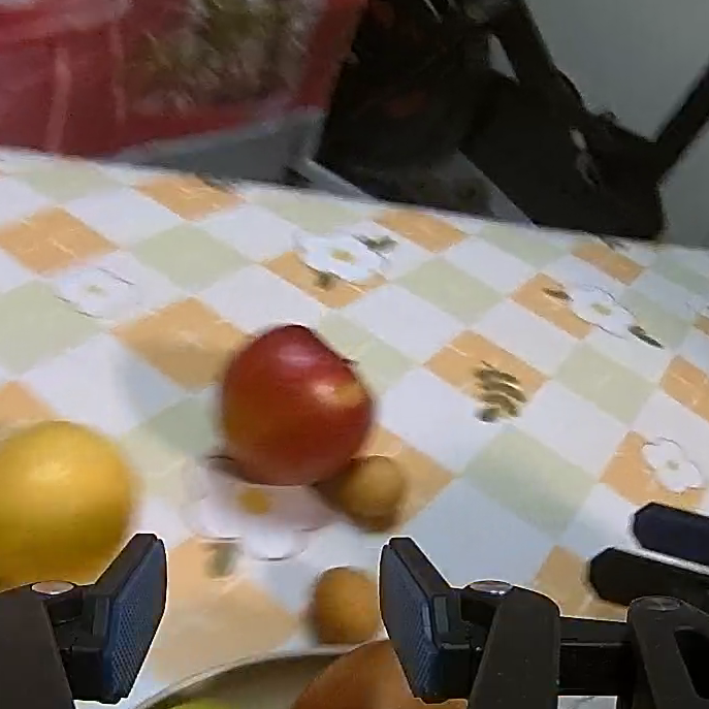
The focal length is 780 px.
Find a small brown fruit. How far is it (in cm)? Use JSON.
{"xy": [367, 491], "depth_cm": 29.8}
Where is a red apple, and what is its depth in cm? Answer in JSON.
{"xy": [298, 407], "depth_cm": 27.5}
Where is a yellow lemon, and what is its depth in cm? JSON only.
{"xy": [58, 491], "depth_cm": 23.0}
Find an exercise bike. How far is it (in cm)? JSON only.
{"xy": [419, 100], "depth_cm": 134.1}
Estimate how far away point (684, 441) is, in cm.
39.0
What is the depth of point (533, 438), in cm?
36.9
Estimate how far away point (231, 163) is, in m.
1.28
